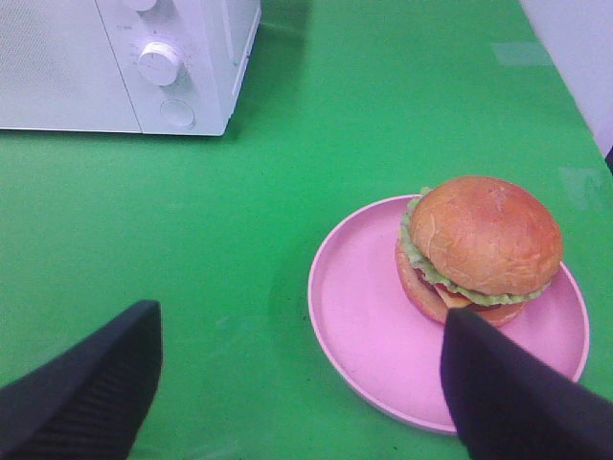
Measured from the fingertips, the round pink plate at 364,317 is 11.1 inches away.
To center on the burger at 484,241, the arm must translate right.
Ignoring sideways offset, the burger at 484,241 is ahead of the fingertips along the tool axis by 7.5 inches.
